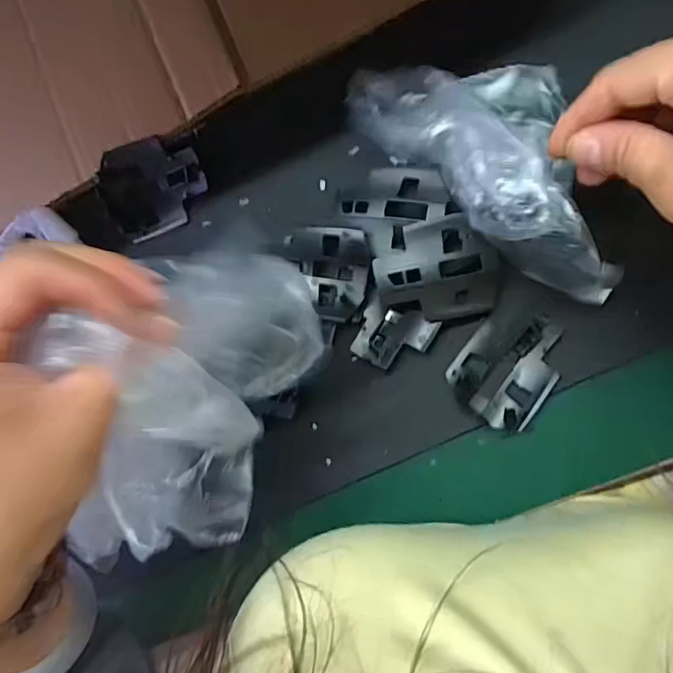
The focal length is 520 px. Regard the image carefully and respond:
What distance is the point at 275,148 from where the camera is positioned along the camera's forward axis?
380 millimetres

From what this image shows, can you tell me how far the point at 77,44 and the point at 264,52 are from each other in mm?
118

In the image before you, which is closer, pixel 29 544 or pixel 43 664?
pixel 29 544

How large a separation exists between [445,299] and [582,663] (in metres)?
0.171

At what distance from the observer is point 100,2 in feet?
1.077

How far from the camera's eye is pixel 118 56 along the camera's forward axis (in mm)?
326

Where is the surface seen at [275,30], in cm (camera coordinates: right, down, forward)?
(-4.1, -20.8, 35.4)

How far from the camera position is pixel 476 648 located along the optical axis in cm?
17.6

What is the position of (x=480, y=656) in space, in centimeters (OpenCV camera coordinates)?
(4.9, 10.7, 17.4)

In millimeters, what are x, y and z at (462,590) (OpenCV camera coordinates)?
(48, 96, 195)

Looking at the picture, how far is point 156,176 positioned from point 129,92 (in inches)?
2.12

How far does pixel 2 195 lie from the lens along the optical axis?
0.436 m

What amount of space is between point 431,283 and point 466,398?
0.070 metres

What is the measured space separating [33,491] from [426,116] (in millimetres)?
221

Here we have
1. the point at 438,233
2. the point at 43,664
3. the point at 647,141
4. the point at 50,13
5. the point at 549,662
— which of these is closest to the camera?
the point at 549,662

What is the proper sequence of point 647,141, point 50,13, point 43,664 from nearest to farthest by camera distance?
1. point 647,141
2. point 43,664
3. point 50,13

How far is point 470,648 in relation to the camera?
17.6cm

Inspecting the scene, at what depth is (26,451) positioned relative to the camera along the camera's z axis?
6.52 inches

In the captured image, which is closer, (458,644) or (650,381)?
(458,644)

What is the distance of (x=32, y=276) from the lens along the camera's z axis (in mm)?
160

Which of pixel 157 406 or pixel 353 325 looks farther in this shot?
pixel 353 325

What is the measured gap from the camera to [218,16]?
0.308 metres

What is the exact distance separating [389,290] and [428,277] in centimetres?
2.1
